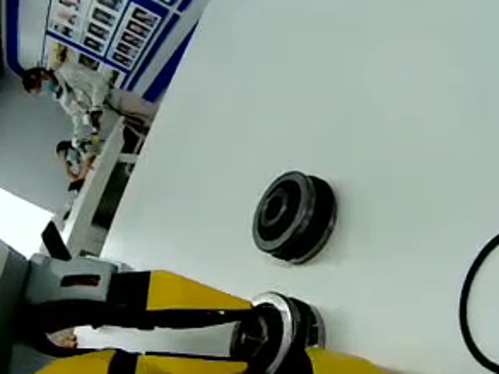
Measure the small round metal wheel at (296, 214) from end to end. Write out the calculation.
True size ~ 4.0 cm
Opposite edges: (275, 257), (315, 178)
Size in the image = sqrt((315 - 275)**2 + (257 - 178)**2) = 89 px
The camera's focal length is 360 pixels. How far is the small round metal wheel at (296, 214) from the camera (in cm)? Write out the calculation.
Distance from the camera = focal length * true size / size in the image = 360 * 4.0 / 89 = 16.2 cm
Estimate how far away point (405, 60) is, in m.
0.154
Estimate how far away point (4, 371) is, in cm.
15.0
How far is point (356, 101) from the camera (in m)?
0.180
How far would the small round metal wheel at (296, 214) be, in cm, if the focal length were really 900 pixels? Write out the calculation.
Distance from the camera = focal length * true size / size in the image = 900 * 4.0 / 89 = 40.4 cm
